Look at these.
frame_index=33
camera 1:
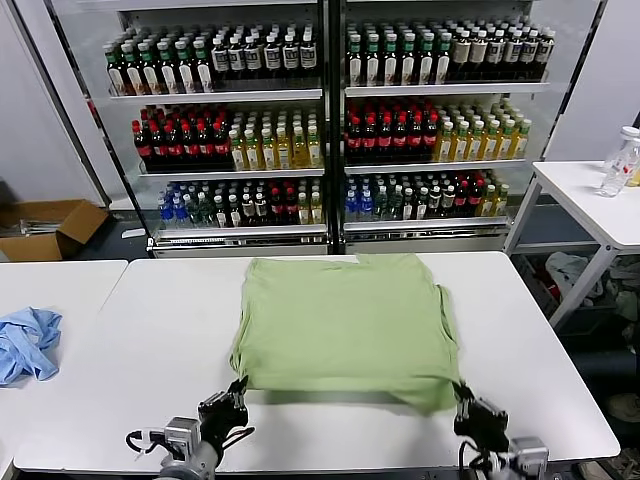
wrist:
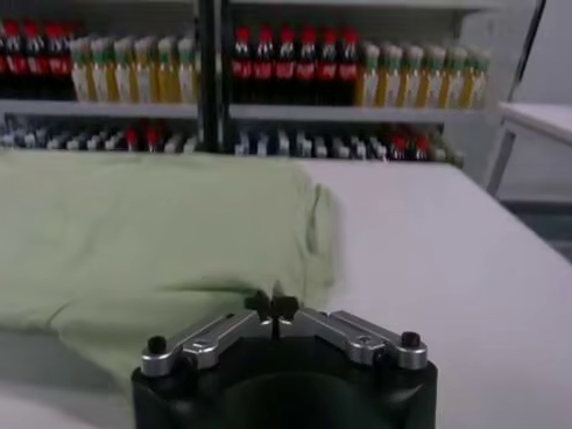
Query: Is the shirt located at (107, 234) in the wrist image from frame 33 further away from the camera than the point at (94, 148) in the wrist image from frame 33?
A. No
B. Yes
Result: A
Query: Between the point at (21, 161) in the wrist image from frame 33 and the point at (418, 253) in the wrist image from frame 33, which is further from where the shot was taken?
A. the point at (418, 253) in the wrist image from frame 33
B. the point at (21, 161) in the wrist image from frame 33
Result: B
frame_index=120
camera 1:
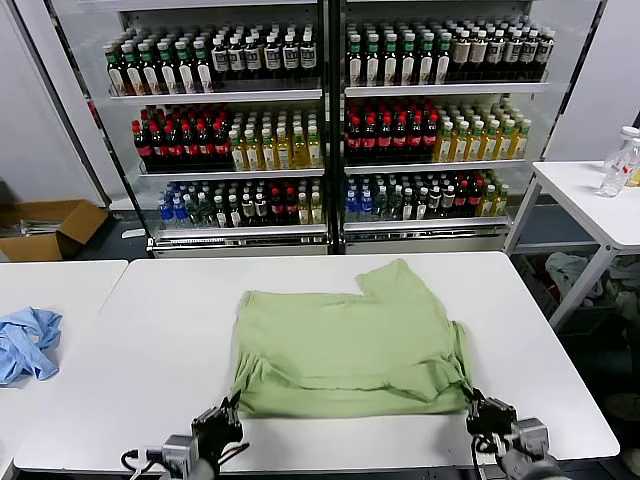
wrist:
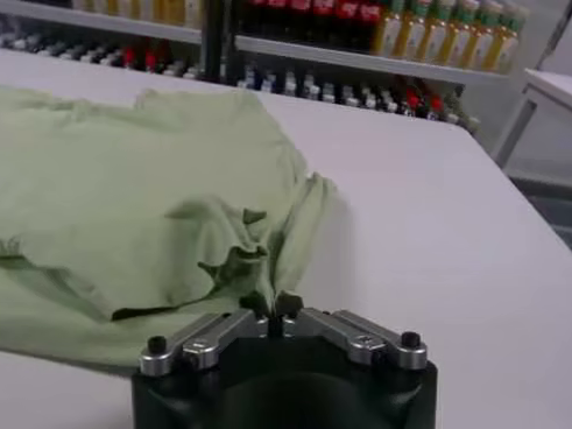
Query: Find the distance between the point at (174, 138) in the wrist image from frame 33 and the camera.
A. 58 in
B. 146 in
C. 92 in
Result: A
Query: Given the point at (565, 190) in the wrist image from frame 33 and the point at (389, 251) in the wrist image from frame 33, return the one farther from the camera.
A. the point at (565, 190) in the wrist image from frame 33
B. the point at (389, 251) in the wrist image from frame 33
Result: A
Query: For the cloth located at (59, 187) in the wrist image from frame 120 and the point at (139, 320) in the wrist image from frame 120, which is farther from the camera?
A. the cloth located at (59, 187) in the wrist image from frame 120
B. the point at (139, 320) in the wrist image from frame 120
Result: A
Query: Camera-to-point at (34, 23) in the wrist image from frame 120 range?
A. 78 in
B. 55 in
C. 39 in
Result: B
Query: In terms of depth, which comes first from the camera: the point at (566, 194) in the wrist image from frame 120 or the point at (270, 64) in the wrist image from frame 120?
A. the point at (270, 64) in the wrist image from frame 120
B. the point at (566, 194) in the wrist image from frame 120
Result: A
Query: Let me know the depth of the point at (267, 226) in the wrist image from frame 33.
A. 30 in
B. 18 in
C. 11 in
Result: B
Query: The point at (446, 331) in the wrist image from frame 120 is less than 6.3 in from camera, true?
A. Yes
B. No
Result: B
